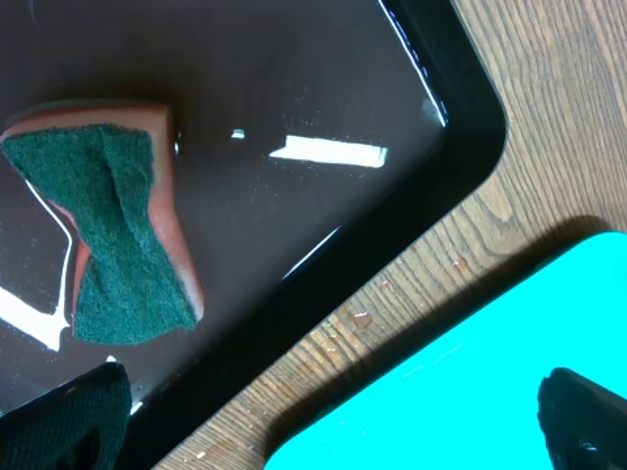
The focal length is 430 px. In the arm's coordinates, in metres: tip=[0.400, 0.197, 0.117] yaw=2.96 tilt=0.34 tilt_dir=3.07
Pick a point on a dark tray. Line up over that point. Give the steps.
Dark tray: pixel (11, 54)
Going straight down, the gripper lands at: (249, 209)
Gap right in the picture ≈ -0.078 m
Gap up in the picture ≈ 0.067 m
Picture right, in the arm's axes = (cos(yaw), sin(yaw)) = (cos(2.96), sin(2.96)) = (-0.984, 0.181)
Picture up, in the arm's axes = (-sin(yaw), cos(yaw)) = (-0.181, -0.984)
Move = gap right × picture right + gap up × picture up = -0.078 × (-0.984, 0.181) + 0.067 × (-0.181, -0.984) = (0.065, -0.080) m
Goal = tip + move = (0.400, 0.197) + (0.065, -0.080) = (0.465, 0.117) m
Distance to move = √(0.065² + (-0.080)²) = 0.103 m
Lined up to begin with (within 0.02 m)? 0.103 ≥ 0.02, so no
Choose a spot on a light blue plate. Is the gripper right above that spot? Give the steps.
Light blue plate: pixel (443, 415)
Going straight down, the gripper lands at: (249, 209)
Gap right in the picture ≈ 0.129 m
Gap up in the picture ≈ -0.179 m
Picture right, in the arm's axes = (cos(yaw), sin(yaw)) = (cos(2.96), sin(2.96)) = (-0.984, 0.181)
Picture up, in the arm's axes = (-sin(yaw), cos(yaw)) = (-0.181, -0.984)
Move = gap right × picture right + gap up × picture up = 0.129 × (-0.984, 0.181) + (-0.179) × (-0.181, -0.984) = (-0.095, 0.199) m
Goal = tip + move = (0.400, 0.197) + (-0.095, 0.199) = (0.305, 0.396) m
Distance to move = √((-0.095)² + 0.199²) = 0.221 m
Lined up (within 0.02 m)? 0.221 ≥ 0.02, so no
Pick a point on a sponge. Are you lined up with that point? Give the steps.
Sponge: pixel (89, 154)
Going straight down, the gripper lands at: (249, 209)
Gap right in the picture ≈ -0.056 m
Gap up in the picture ≈ 0.035 m
Picture right, in the arm's axes = (cos(yaw), sin(yaw)) = (cos(2.96), sin(2.96)) = (-0.984, 0.181)
Picture up, in the arm's axes = (-sin(yaw), cos(yaw)) = (-0.181, -0.984)
Move = gap right × picture right + gap up × picture up = -0.056 × (-0.984, 0.181) + 0.035 × (-0.181, -0.984) = (0.049, -0.045) m
Goal = tip + move = (0.400, 0.197) + (0.049, -0.045) = (0.449, 0.152) m
Distance to move = √(0.049² + (-0.045)²) = 0.067 m
Lined up (within 0.02 m)? 0.067 ≥ 0.02, so no
